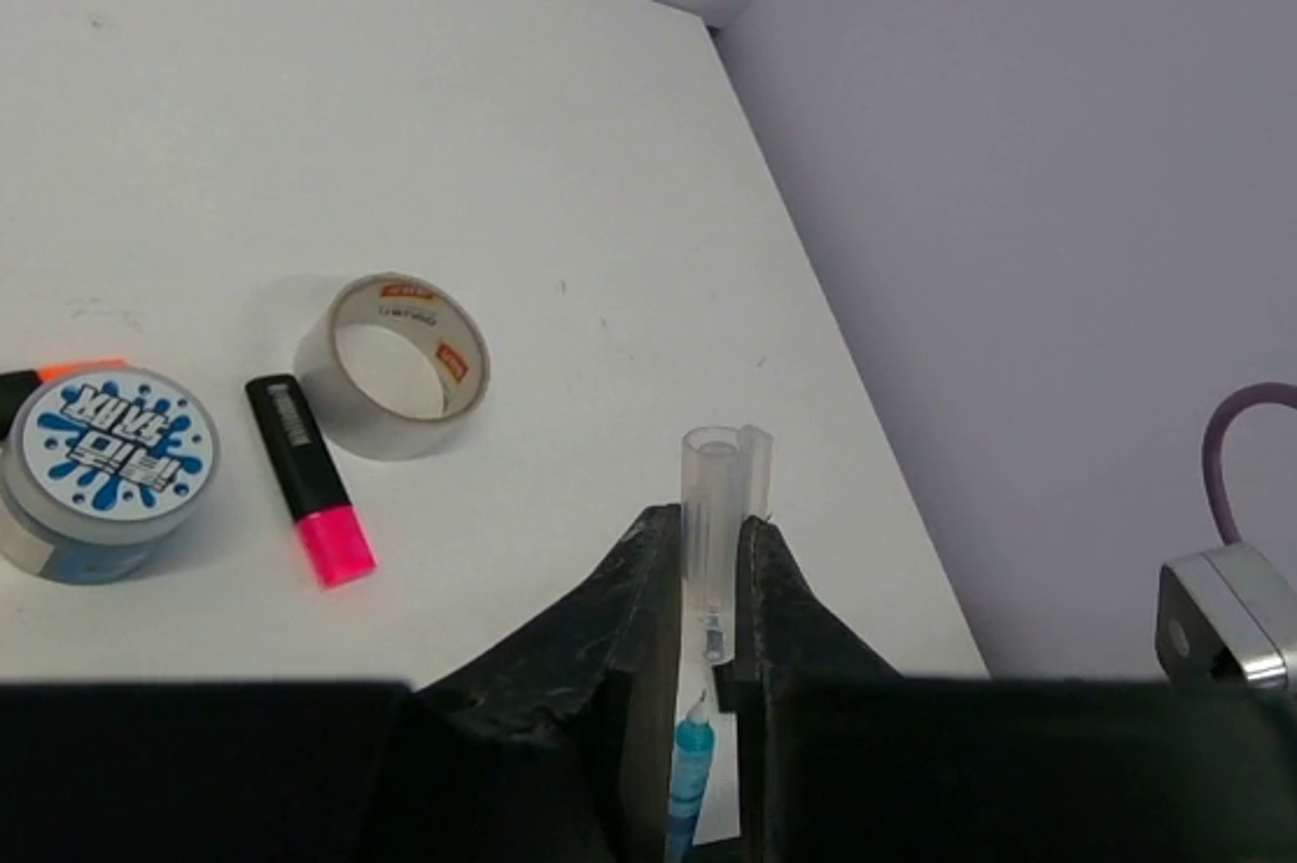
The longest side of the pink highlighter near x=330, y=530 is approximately 10.5 cm.
